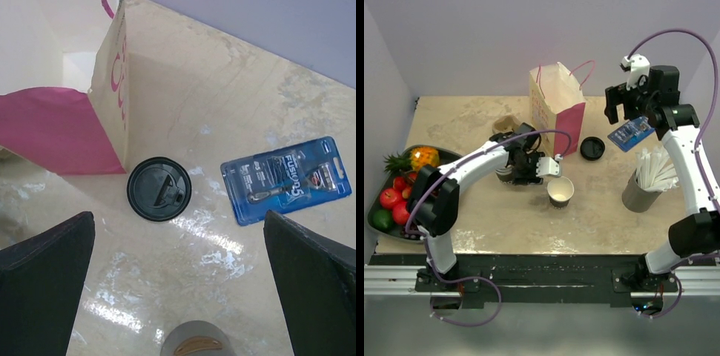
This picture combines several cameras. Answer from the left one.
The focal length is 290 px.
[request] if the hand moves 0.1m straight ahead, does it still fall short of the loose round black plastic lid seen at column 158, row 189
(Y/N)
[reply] Y
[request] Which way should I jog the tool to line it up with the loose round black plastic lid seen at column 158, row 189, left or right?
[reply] left
